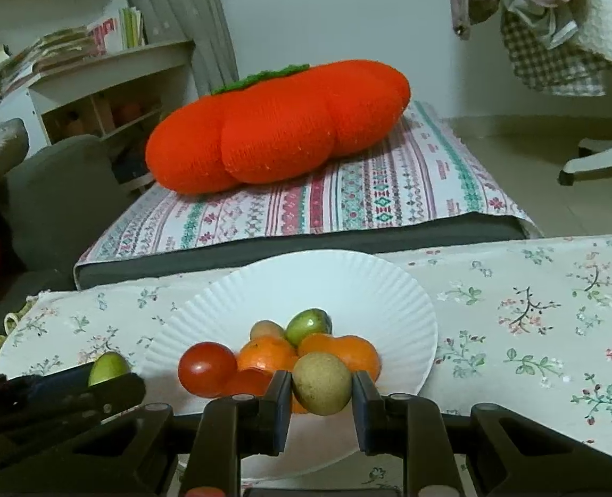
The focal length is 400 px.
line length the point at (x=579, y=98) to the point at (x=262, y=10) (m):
1.51
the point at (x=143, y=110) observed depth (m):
1.72
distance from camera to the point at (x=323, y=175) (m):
0.45
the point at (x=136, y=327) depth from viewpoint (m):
0.37
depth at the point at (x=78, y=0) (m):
1.35
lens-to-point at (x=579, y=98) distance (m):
1.40
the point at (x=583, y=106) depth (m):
1.41
